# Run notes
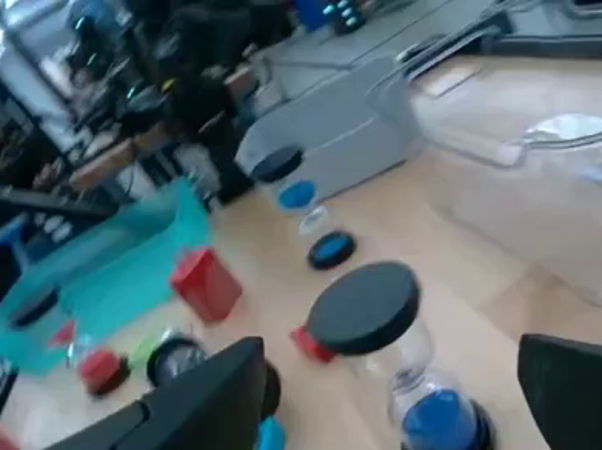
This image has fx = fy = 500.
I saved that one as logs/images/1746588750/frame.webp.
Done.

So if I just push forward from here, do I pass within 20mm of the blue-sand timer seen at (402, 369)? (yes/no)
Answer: No.
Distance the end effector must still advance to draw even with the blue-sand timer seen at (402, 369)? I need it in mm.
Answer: 84mm.
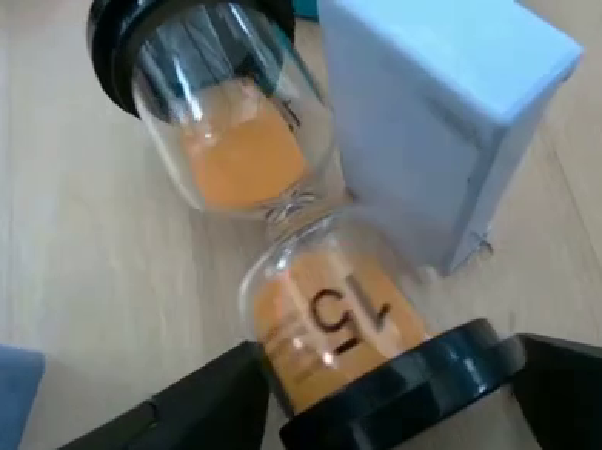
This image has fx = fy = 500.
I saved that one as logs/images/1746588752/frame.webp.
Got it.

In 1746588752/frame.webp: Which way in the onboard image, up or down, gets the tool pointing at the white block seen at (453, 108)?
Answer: Up.
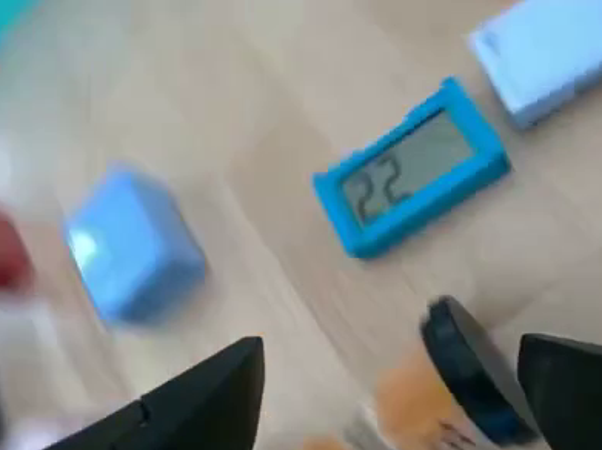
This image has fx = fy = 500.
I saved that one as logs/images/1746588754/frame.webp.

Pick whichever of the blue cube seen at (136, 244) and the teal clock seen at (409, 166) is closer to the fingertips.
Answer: The teal clock.
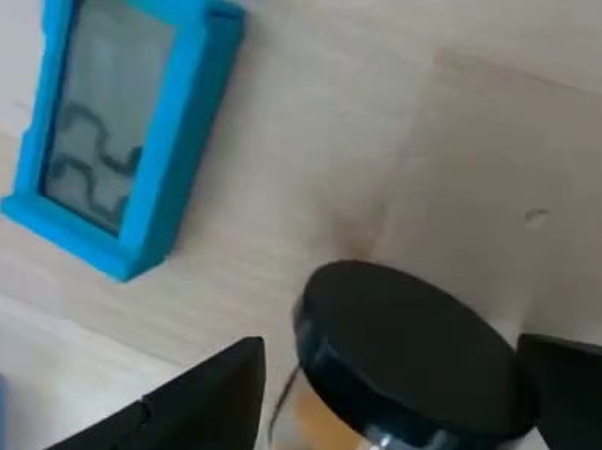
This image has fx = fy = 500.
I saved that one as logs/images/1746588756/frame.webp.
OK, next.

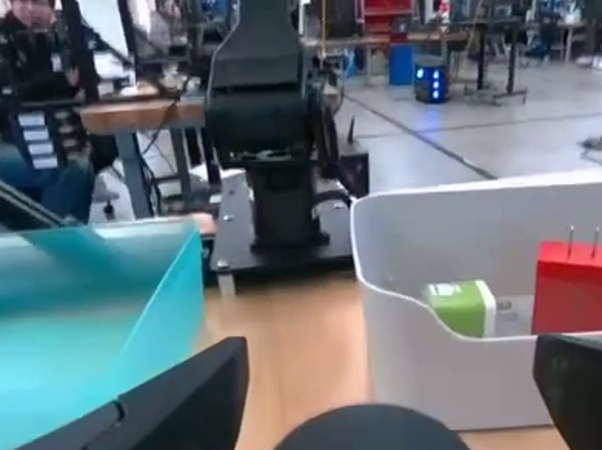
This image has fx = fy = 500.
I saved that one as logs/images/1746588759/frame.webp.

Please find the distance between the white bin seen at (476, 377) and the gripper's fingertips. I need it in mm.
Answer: 128mm.
